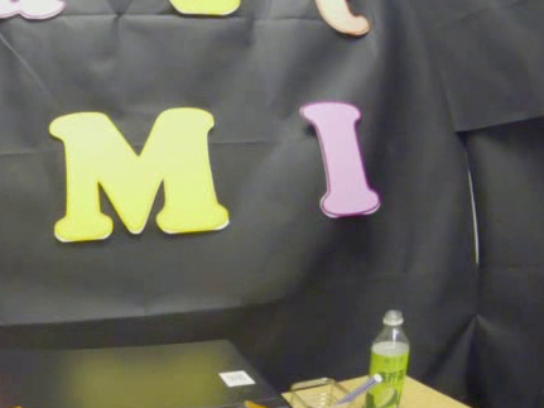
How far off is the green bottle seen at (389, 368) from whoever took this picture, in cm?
The green bottle seen at (389, 368) appears at a camera distance of 52.4 cm.
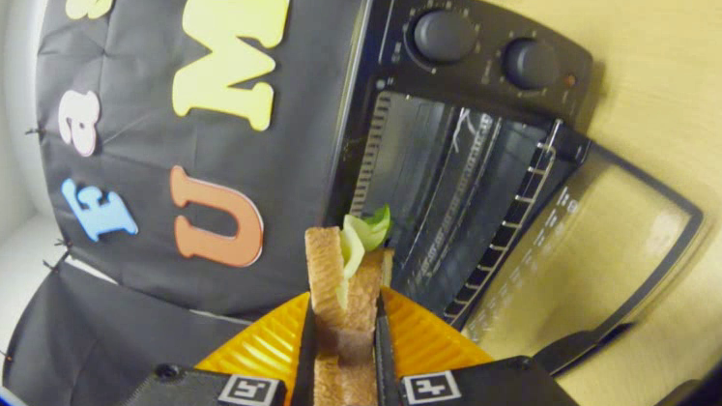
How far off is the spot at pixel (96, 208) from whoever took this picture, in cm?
The spot at pixel (96, 208) appears at a camera distance of 83.3 cm.
